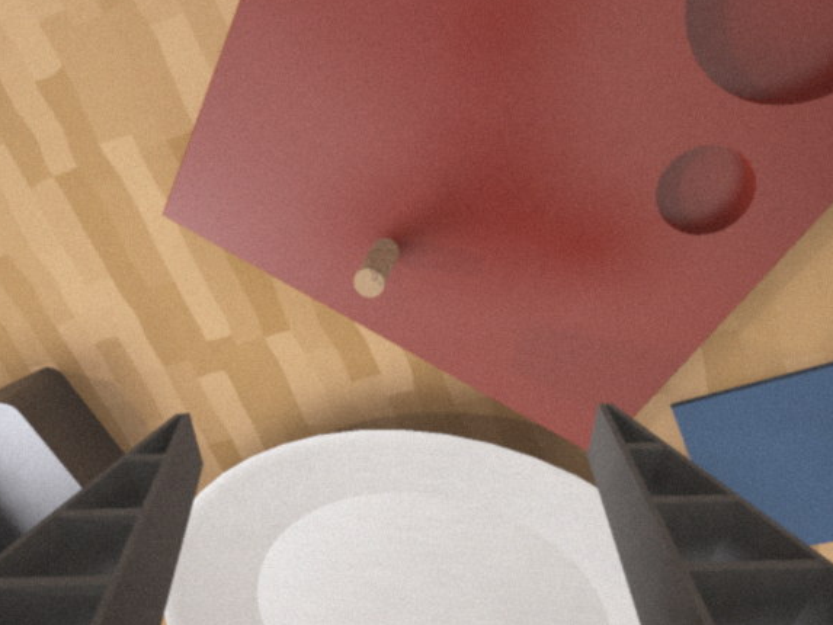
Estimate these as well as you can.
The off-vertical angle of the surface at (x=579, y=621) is 90 deg.
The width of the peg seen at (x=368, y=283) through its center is 0.9 cm.
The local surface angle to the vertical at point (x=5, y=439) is 90 deg.
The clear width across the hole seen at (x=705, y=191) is 2.5 cm.
